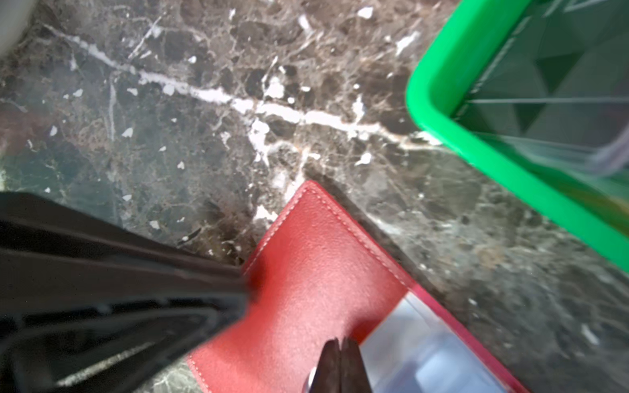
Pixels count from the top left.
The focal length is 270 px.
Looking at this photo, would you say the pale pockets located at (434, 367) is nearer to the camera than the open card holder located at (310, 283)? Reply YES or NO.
YES.
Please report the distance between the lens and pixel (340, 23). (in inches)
About 4.7 inches from the camera.
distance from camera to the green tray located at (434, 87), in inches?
2.6 inches from the camera.
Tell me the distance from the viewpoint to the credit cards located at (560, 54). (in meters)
It's 0.064 meters away.
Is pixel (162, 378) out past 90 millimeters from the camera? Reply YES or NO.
YES.
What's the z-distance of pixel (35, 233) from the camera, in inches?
3.5 inches.
